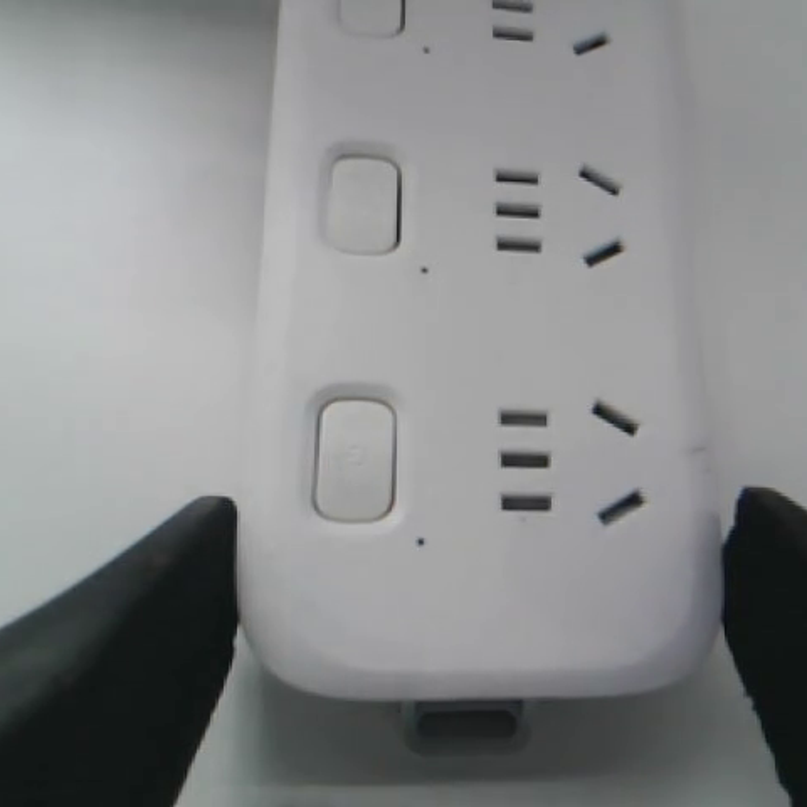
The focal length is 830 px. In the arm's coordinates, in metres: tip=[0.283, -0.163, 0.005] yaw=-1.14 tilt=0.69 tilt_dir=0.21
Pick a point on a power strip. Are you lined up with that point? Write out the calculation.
Power strip: at (481, 520)
Where the gripper would land if it went straight down: (487, 586)
Offset right in the image ≈ -0.002 m
Offset up in the image ≈ 0.008 m
Image right, in the arm's axes = (cos(yaw), sin(yaw)) = (cos(-1.14), sin(-1.14)) = (0.418, -0.909)
Image up, in the arm's axes = (-sin(yaw), cos(yaw)) = (0.909, 0.418)
Move = offset right * image right + offset up * image up = -0.002 * (0.418, -0.909) + 0.008 * (0.909, 0.418) = (0.006, 0.005) m
New position = tip + move = (0.283, -0.163) + (0.006, 0.005) = (0.289, -0.158) m
Length of the move = sqrt(0.006^2 + 0.005^2) = 0.008 m
Lined up (within 0.02 m)? 0.008 < 0.02, so yes
